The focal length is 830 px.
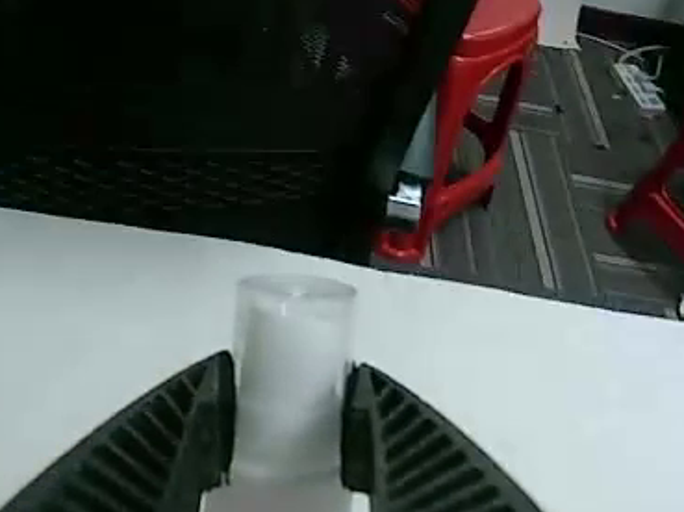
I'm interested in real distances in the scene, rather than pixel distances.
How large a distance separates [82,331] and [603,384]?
0.29 meters

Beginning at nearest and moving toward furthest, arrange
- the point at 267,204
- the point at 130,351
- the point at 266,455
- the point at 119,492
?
the point at 119,492
the point at 266,455
the point at 130,351
the point at 267,204

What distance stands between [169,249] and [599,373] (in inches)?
10.18

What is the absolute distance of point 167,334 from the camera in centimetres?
44.0

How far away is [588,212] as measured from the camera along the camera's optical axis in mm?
1792

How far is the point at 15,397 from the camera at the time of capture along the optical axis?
1.299 ft

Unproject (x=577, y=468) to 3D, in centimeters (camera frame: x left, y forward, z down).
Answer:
(-12.2, 43.8, 11.0)

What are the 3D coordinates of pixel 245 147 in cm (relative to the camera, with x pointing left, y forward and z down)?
(7.9, 68.6, -8.9)

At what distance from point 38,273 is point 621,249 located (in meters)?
1.48

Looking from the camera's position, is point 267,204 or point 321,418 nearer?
point 321,418

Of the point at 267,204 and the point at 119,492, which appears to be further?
the point at 267,204

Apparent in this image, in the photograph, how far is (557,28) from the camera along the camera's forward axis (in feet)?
7.46

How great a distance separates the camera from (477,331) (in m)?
0.49

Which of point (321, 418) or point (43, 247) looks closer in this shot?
point (321, 418)

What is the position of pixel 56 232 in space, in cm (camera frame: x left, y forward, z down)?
(16.3, 47.3, -1.3)

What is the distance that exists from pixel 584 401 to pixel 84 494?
412mm

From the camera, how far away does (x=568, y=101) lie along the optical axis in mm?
2066

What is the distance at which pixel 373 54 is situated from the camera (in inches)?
24.21

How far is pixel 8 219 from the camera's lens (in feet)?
1.55

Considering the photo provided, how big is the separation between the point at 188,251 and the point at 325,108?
0.22m

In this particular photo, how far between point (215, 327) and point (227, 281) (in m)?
0.04

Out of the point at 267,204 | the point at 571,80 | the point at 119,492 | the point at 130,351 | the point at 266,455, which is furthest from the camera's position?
the point at 571,80

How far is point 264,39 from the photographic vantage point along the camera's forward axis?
0.60 m
